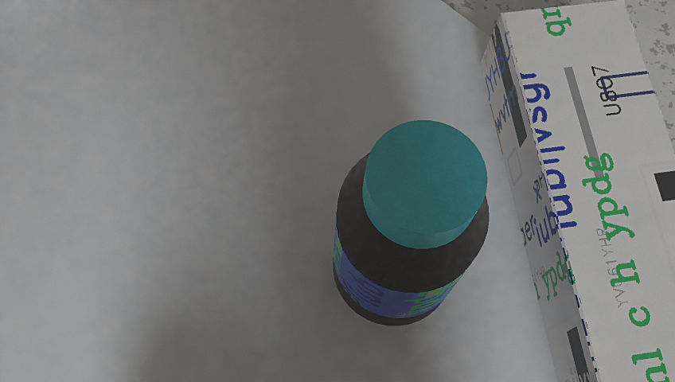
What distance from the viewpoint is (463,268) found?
0.657 ft

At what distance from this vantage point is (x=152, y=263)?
26.1cm

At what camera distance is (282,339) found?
25.3cm

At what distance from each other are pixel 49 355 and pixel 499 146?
6.96 inches

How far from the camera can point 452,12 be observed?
0.987 ft

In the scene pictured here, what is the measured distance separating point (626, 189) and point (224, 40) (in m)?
0.160

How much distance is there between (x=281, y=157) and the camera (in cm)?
27.6

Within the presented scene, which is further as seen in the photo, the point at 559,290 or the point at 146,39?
the point at 146,39

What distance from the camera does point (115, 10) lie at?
29.7cm

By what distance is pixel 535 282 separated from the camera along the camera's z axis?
0.259m

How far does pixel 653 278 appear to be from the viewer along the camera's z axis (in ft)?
0.740

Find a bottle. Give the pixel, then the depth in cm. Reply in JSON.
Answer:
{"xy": [409, 222], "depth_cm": 17.7}

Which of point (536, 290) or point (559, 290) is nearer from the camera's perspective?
point (559, 290)

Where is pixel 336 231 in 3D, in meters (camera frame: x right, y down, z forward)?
(0.000, 0.012, 0.216)

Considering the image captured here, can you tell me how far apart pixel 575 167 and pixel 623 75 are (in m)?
0.040

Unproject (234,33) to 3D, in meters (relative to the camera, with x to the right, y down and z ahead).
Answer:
(-0.041, -0.063, 0.295)

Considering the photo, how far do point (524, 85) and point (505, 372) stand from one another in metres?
0.097

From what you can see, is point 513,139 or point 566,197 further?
point 513,139
